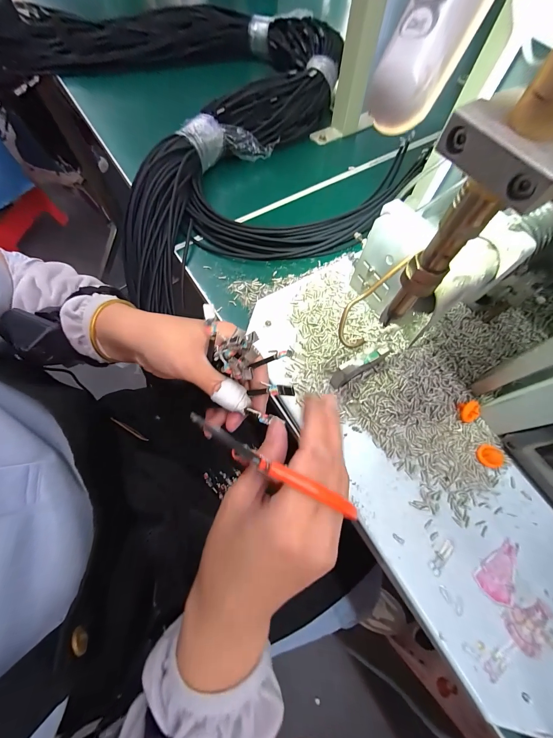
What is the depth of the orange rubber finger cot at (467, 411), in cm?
26.2
